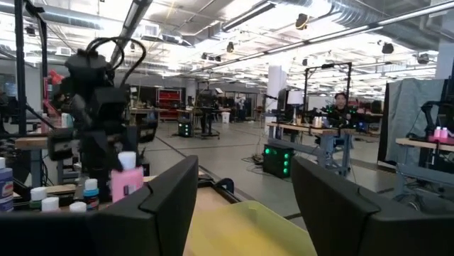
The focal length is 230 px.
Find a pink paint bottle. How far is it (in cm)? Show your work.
Location: (126, 180)
Edge pixels: (111, 177), (142, 177)
Size in the image = 142 - 111 = 31 px
Physical size ≈ 4.9 cm
Distance = focal length * physical size / size in the image = 230 * 4.9 / 31 = 36.4 cm
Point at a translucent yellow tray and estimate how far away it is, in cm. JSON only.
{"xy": [242, 230], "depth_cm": 54.6}
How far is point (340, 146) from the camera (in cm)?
366.9
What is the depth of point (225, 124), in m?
6.427
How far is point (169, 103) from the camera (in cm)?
595.5
